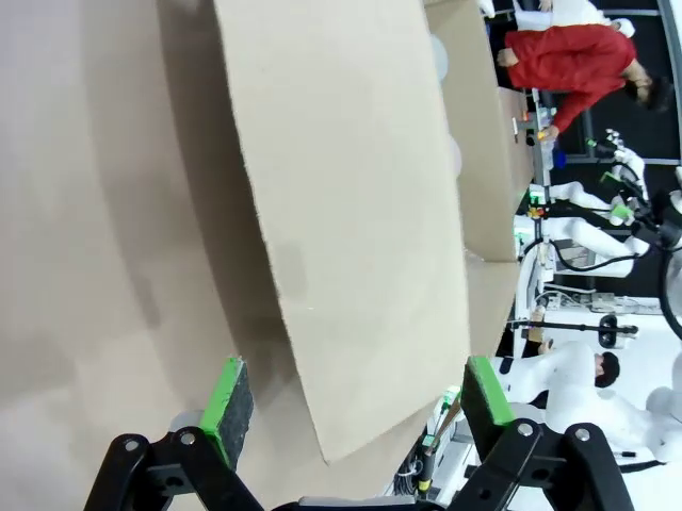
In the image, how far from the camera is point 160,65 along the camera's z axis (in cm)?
17.5

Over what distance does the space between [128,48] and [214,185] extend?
94 millimetres

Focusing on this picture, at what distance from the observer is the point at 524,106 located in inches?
88.14

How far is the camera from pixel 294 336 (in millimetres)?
186

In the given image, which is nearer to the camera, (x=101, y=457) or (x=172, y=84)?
(x=101, y=457)

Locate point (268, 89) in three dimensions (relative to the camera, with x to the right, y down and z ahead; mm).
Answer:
(-33, -77, 160)

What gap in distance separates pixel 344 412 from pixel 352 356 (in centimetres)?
3.5

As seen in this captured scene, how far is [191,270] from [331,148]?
0.100m

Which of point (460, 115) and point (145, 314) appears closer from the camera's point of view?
point (145, 314)

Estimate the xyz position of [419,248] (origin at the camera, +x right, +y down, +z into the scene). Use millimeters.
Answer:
(45, -8, 221)

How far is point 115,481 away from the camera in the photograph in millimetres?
73

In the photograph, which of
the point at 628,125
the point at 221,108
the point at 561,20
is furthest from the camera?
the point at 628,125

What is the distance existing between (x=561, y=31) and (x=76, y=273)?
2.194 meters

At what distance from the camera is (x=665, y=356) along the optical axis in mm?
3106

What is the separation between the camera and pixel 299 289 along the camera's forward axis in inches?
7.24

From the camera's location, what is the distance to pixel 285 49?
0.528 feet

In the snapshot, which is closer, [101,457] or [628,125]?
[101,457]

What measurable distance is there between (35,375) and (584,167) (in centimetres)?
478.5

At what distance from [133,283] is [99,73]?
10.7 centimetres

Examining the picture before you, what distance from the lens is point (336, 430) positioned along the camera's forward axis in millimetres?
208

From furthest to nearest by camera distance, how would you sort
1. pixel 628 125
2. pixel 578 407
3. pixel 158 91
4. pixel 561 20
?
pixel 628 125, pixel 561 20, pixel 578 407, pixel 158 91

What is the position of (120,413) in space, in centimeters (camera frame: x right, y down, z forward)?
(-11.1, 7.6, 16.2)

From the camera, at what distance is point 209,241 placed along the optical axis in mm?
211
